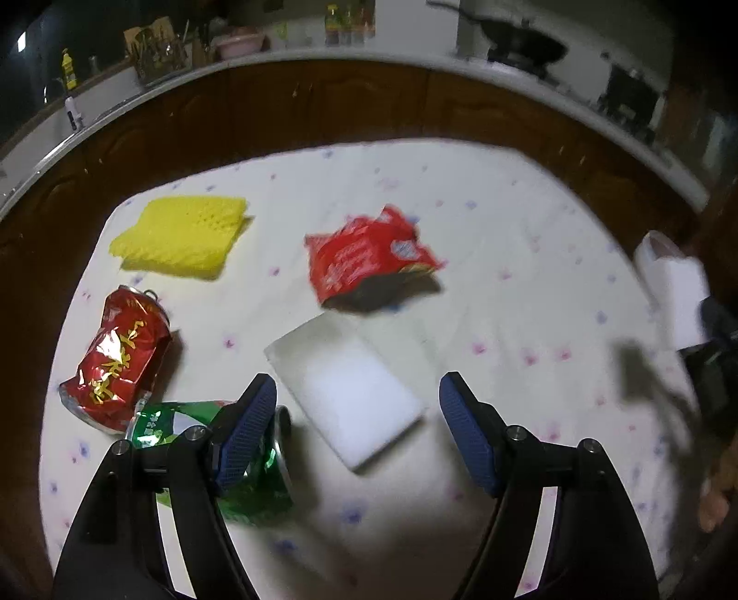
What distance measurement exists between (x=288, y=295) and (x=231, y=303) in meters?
0.045

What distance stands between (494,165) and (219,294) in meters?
0.376

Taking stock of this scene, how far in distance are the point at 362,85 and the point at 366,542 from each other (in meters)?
1.026

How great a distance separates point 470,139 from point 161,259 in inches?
32.66

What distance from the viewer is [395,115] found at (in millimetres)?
750

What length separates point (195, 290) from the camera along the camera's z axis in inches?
8.17

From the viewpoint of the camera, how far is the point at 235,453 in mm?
71

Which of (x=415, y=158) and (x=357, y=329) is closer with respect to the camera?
(x=357, y=329)

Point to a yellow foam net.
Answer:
[180,235]

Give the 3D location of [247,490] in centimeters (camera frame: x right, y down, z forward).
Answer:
(-4.3, 7.5, 9.1)

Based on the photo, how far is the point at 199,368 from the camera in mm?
169

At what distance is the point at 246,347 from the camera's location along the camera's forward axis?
180mm

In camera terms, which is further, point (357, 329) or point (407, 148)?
point (407, 148)

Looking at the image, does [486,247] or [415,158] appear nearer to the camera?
[486,247]

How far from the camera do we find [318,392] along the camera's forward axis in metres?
0.134

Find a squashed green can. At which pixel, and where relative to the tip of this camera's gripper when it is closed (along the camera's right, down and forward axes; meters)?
[258, 492], offset (-0.039, 0.042, -0.038)

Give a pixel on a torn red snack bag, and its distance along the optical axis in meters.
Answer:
(364, 258), 0.179 meters

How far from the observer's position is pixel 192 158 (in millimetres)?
966

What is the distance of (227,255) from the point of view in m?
0.228

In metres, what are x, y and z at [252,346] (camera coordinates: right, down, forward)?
(-0.069, 0.029, 0.180)

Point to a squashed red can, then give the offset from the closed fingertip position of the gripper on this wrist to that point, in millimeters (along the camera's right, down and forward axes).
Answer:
(117, 355), offset (-154, -1, 4)
